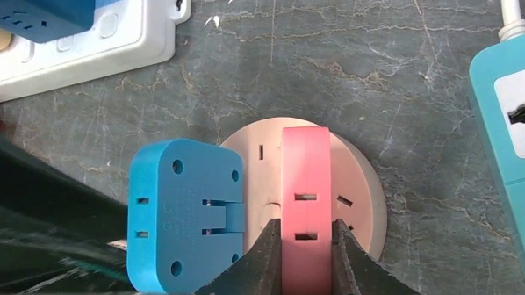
If a photographer sorted just the blue plastic plug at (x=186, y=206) and the white power strip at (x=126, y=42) into near and far layers, would the blue plastic plug go in the background or the foreground? Answer: The foreground.
Suppose the image is a map with north at the top. Is the blue plastic plug north of the white power strip? Answer: No.
In standard image coordinates, where y grows downward, which of the blue plastic plug or the white power strip has the smaller y value? Answer: The white power strip.
